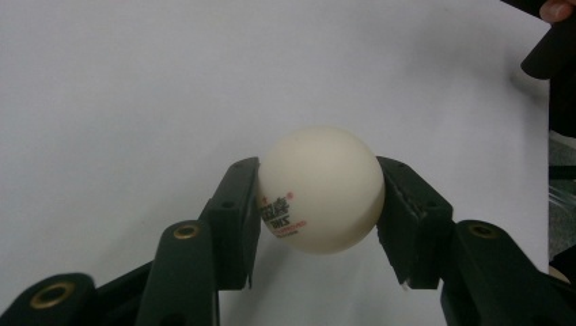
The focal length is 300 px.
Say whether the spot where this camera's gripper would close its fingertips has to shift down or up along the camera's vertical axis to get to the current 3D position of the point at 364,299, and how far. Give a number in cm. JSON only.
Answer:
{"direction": "down", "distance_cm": 5.4}

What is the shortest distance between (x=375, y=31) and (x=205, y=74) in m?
0.155

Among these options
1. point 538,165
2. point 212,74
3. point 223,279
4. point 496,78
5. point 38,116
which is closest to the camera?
point 223,279

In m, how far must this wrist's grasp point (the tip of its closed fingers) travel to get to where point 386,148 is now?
0.090

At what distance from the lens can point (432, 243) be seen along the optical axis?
0.063m

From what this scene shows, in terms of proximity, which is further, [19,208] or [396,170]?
[19,208]

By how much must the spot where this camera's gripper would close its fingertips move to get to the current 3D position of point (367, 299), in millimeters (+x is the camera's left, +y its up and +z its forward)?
(-26, -54, 19)

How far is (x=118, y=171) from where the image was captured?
14.0cm

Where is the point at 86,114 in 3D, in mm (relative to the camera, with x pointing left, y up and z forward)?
(106, 25, 153)

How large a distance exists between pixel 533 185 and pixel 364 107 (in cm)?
12.4

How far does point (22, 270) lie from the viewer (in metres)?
0.112

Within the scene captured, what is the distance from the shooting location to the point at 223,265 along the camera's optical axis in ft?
0.248

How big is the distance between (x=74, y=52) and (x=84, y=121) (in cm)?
5.5

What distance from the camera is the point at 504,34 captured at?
0.303m

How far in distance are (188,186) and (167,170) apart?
0.014 m

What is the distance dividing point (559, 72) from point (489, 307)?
10.58 inches

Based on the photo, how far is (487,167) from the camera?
0.640ft

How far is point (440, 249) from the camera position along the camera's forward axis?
6.3cm

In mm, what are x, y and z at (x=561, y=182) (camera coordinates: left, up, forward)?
(-940, -67, 1006)

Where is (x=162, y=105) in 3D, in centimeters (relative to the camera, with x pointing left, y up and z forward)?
(7.1, 3.3, 16.6)

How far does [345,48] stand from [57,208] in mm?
210

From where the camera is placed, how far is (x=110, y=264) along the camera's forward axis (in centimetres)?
11.9

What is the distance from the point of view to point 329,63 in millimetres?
217

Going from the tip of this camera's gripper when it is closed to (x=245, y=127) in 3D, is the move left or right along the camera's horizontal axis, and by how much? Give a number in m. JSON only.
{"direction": "left", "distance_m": 0.034}

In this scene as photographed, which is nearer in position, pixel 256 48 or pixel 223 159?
pixel 223 159

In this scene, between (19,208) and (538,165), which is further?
(538,165)

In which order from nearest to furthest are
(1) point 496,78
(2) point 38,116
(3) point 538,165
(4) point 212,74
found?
1. (2) point 38,116
2. (4) point 212,74
3. (3) point 538,165
4. (1) point 496,78
